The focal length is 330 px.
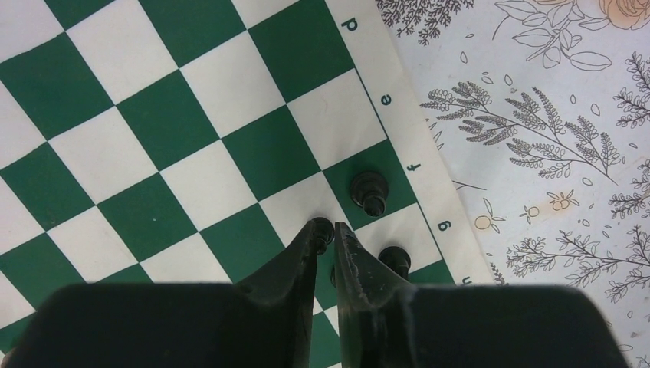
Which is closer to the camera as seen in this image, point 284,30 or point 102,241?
point 284,30

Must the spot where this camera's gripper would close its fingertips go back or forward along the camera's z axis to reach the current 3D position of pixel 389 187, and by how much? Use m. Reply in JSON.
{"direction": "forward", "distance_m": 0.022}

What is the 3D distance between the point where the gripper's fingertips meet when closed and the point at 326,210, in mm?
25

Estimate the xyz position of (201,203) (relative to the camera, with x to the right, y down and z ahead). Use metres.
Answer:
(-0.066, 0.008, 0.172)

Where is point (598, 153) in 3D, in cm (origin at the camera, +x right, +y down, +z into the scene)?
(13.9, -1.8, 16.9)

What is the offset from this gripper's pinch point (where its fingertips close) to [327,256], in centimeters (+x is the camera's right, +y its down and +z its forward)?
(0.1, 1.9, 3.2)

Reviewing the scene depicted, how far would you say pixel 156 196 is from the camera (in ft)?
0.561

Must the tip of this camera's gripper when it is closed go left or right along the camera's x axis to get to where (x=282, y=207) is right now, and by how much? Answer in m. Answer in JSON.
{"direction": "left", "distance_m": 0.023}

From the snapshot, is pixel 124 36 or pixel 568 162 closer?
pixel 124 36

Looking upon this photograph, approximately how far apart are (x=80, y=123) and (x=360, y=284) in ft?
0.533

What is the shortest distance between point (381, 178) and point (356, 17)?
0.247 ft

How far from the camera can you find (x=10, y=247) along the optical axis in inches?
7.02

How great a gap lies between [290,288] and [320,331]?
0.450 ft

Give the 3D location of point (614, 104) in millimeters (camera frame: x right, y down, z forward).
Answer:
(142, -41, 162)

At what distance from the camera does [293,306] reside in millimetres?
66

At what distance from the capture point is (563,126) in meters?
0.165

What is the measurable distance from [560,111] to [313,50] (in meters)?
0.125

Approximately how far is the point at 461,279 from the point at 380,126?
98 millimetres

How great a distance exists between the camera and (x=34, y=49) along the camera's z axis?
151 mm

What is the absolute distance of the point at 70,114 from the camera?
15.9 centimetres

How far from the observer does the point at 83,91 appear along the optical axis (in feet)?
0.513

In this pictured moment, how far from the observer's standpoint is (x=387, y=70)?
156 mm

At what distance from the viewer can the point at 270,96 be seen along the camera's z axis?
6.22 inches

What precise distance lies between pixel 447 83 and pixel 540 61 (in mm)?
45
